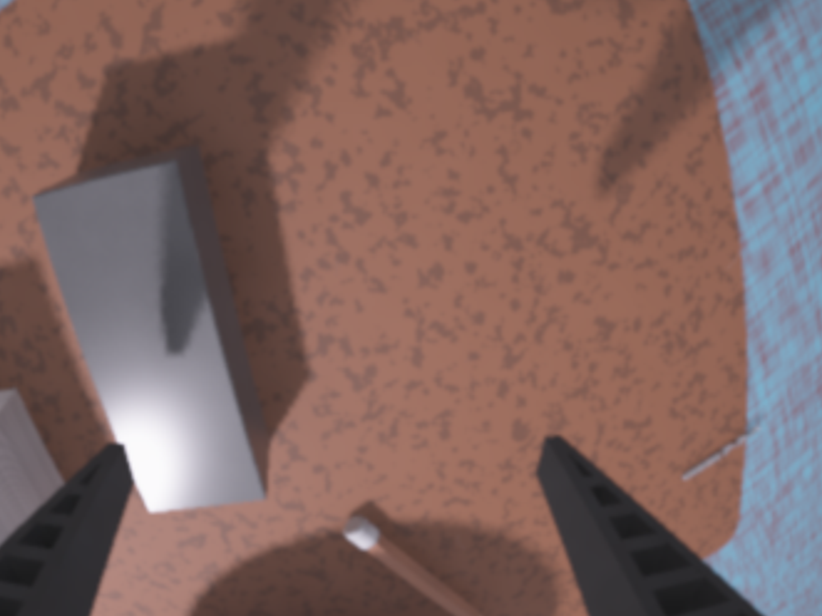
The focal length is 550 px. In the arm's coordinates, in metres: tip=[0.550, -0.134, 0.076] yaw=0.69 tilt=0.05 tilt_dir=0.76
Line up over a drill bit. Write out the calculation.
Drill bit: at (718, 453)
Where the gripper would land: (324, 349)
Error right in the picture ≈ 0.202 m
Error up in the picture ≈ -0.073 m
Picture right, in the arm's axes = (cos(yaw), sin(yaw)) = (cos(0.69), sin(0.69)) = (0.771, 0.637)
Picture up, in the arm's axes = (-sin(yaw), cos(yaw)) = (-0.637, 0.771)
Move = error right * picture right + error up * picture up = 0.202 * (0.771, 0.637) + (-0.073) * (-0.637, 0.771) = (0.202, 0.072) m
New position = tip + move = (0.550, -0.134) + (0.202, 0.072) = (0.752, -0.062) m
Length of the move = sqrt(0.202^2 + 0.072^2) = 0.214 m
Lined up to begin with (within 0.02 m)? 0.214 >= 0.02, so no
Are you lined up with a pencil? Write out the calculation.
Pencil: at (411, 570)
Where the gripper would land: (324, 349)
Error right in the picture ≈ 0.036 m
Error up in the picture ≈ -0.113 m
Picture right, in the arm's axes = (cos(yaw), sin(yaw)) = (cos(0.69), sin(0.69)) = (0.771, 0.637)
Picture up, in the arm's axes = (-sin(yaw), cos(yaw)) = (-0.637, 0.771)
Move = error right * picture right + error up * picture up = 0.036 * (0.771, 0.637) + (-0.113) * (-0.637, 0.771) = (0.100, -0.064) m
New position = tip + move = (0.550, -0.134) + (0.100, -0.064) = (0.650, -0.198) m
Length of the move = sqrt(0.100^2 + (-0.064)^2) = 0.119 m
Lined up (within 0.02 m)? 0.119 >= 0.02, so no
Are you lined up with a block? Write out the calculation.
Block: at (160, 326)
Where the gripper would land: (324, 349)
Error right in the picture ≈ -0.047 m
Error up in the picture ≈ 0.027 m
Picture right, in the arm's axes = (cos(yaw), sin(yaw)) = (cos(0.69), sin(0.69)) = (0.771, 0.637)
Picture up, in the arm's axes = (-sin(yaw), cos(yaw)) = (-0.637, 0.771)
Move = error right * picture right + error up * picture up = -0.047 * (0.771, 0.637) + 0.027 * (-0.637, 0.771) = (-0.053, -0.009) m
New position = tip + move = (0.550, -0.134) + (-0.053, -0.009) = (0.497, -0.143) m
Length of the move = sqrt((-0.053)^2 + (-0.009)^2) = 0.054 m
Lined up (within 0.02 m)? 0.054 >= 0.02, so no
